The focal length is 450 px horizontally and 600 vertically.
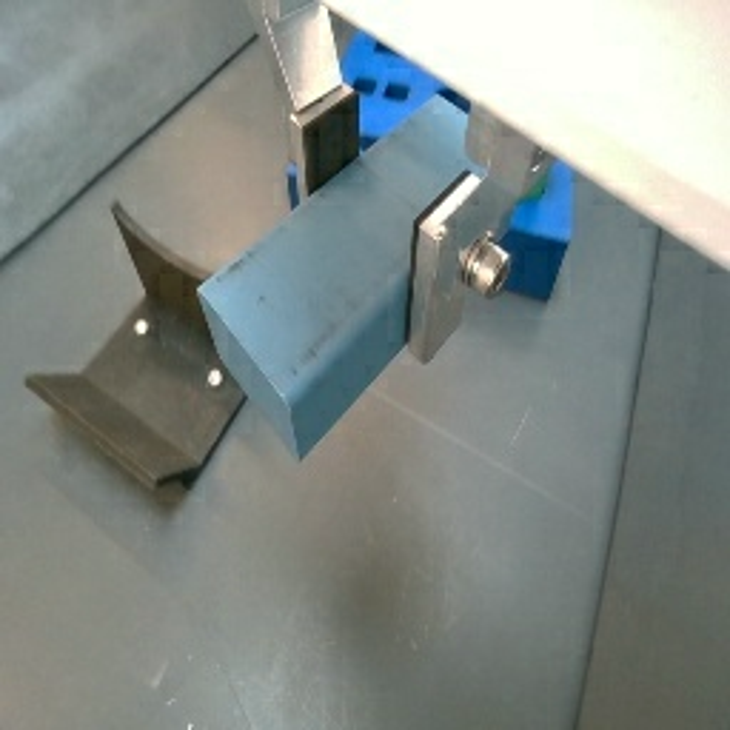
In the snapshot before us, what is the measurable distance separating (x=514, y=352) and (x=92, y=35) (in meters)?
0.487

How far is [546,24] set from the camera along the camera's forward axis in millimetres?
63

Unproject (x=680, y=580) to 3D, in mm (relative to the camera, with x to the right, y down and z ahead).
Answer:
(168, 84, 229)

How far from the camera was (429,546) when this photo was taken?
278 millimetres

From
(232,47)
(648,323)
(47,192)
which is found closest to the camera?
(648,323)

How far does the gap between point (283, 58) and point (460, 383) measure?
24.5cm

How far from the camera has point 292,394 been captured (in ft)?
0.336

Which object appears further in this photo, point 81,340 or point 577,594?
point 81,340

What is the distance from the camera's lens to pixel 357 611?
0.261 meters

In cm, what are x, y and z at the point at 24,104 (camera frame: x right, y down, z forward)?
(-31.5, -18.6, 41.8)

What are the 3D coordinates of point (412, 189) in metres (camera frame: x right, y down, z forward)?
(0.016, -0.038, 0.130)

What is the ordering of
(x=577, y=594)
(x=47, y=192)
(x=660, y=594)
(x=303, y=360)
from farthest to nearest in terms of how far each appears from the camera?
(x=47, y=192)
(x=577, y=594)
(x=660, y=594)
(x=303, y=360)

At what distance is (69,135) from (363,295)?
1.514ft

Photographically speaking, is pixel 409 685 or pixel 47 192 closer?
pixel 409 685

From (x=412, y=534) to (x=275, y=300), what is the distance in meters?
0.199

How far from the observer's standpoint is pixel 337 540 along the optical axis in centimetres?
28.0

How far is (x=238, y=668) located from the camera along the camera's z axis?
248 mm

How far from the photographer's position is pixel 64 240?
412 mm

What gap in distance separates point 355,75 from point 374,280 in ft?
1.250

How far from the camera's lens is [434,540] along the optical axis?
0.279 m

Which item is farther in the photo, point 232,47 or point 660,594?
point 232,47

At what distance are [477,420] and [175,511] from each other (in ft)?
0.693

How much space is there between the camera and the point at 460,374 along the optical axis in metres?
0.336
